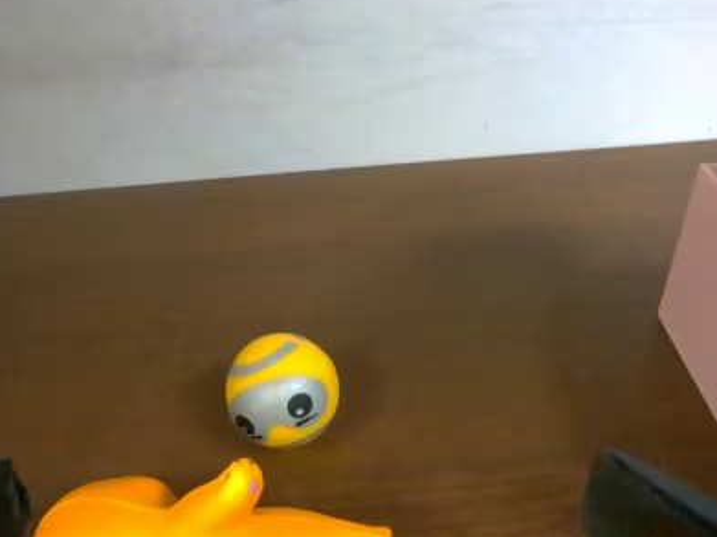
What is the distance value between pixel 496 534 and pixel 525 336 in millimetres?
143

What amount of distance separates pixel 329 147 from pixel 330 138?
0.033ft

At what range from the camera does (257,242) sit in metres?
0.499

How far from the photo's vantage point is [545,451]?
0.305m

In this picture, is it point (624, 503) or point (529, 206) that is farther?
point (529, 206)

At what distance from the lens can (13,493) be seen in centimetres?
8.9

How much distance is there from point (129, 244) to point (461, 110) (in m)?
0.343

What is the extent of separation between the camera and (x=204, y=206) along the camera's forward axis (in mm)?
568

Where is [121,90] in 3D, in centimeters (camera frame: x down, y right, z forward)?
(-17.6, -23.4, 57.0)

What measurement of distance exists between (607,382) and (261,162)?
1.318 feet

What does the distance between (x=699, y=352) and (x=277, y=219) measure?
339mm

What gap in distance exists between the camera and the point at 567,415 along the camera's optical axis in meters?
0.325

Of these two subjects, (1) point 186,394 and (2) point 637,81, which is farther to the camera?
(2) point 637,81

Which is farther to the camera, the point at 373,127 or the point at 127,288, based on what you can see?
the point at 373,127

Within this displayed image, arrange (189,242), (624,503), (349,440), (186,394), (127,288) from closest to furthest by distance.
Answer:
(624,503) → (349,440) → (186,394) → (127,288) → (189,242)

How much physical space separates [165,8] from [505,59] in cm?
32.0

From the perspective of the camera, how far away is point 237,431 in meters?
0.324

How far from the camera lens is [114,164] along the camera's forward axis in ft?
1.991

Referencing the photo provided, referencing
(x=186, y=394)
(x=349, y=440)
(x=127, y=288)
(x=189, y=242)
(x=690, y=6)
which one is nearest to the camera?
(x=349, y=440)

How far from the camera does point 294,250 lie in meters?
0.487

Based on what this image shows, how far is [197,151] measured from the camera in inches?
23.79

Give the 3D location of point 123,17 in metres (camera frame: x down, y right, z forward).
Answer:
(-0.234, -0.219, 0.537)

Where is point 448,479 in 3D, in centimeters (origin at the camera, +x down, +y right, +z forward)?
(10.3, 4.3, 29.3)
